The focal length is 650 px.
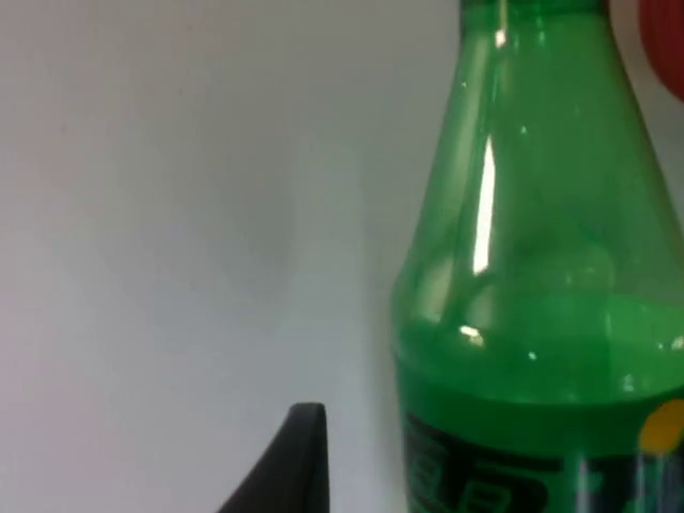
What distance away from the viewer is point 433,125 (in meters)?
0.152

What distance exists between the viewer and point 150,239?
15.5 centimetres

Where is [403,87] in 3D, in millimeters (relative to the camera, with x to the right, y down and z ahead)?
(13, -41, 149)

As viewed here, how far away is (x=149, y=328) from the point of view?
16.0 cm

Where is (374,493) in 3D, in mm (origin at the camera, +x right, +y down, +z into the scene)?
(7, 59, 174)

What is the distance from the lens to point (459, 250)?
6.17 inches

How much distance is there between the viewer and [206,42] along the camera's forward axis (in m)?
0.145

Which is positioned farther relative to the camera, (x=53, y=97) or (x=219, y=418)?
(x=219, y=418)

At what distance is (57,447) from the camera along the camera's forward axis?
0.166 meters

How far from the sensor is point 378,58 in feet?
0.485

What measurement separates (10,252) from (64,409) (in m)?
0.041

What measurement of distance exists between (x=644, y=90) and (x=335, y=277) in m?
0.083

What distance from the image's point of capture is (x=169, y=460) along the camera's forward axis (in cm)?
16.9

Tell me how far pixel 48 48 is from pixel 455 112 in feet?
0.299

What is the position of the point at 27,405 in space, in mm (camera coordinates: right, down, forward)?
(-79, 34, 163)

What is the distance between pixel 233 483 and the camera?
0.171 metres

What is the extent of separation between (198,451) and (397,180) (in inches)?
3.35

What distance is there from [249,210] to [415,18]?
5.7cm

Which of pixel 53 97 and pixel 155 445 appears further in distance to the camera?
pixel 155 445

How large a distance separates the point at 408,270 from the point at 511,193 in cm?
3.0
